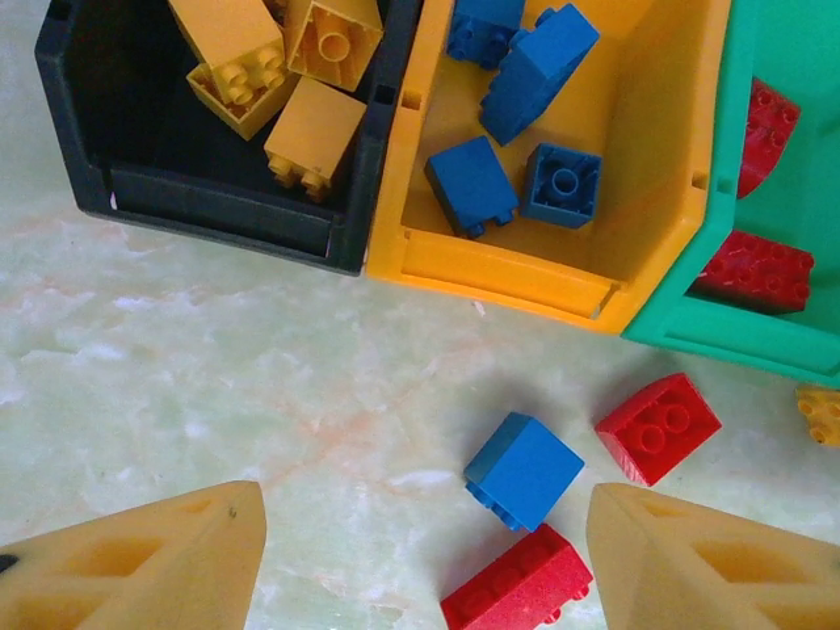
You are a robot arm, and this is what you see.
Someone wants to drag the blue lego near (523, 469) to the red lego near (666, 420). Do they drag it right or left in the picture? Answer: Right.
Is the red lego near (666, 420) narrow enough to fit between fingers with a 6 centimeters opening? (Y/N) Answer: Y.
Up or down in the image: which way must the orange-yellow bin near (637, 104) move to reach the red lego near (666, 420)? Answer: Down.
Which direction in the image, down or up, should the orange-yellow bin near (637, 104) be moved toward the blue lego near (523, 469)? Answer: Down.
